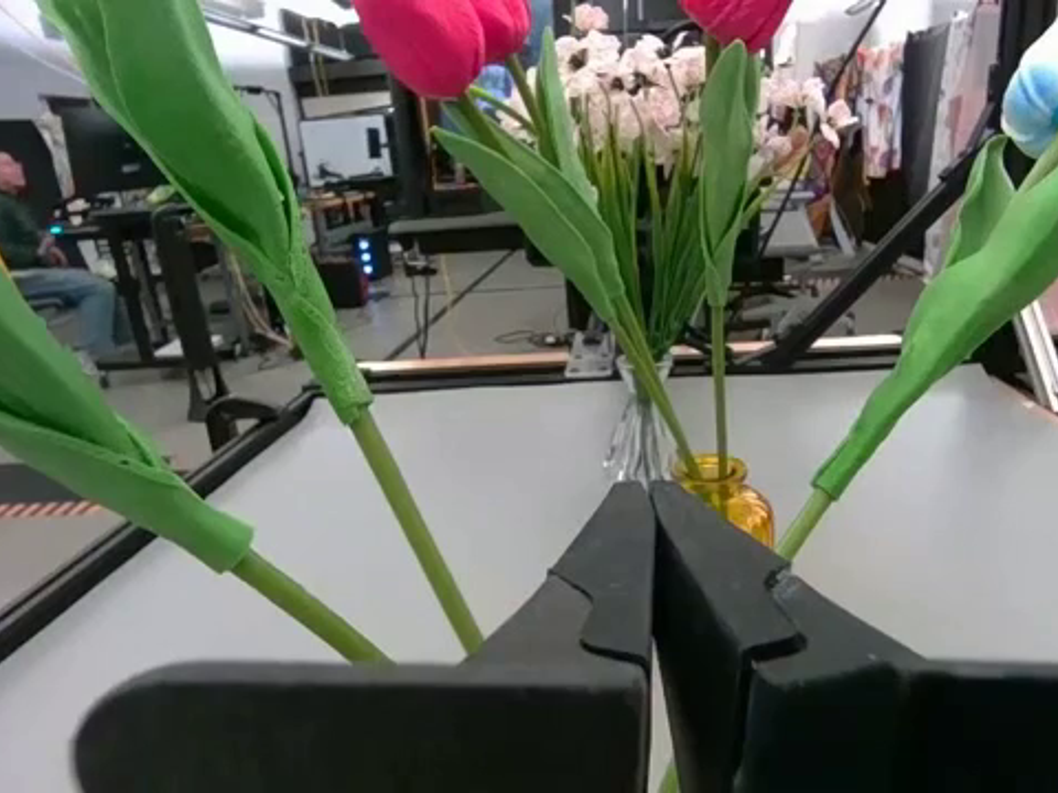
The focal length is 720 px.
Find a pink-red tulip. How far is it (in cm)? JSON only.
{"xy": [435, 36], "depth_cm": 21.8}
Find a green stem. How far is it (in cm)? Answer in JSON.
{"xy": [258, 573], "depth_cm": 11.7}
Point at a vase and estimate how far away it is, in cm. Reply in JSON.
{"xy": [642, 439], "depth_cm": 48.5}
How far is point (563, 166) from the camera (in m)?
0.273
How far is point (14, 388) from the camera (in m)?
0.092
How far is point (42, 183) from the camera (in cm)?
447.5
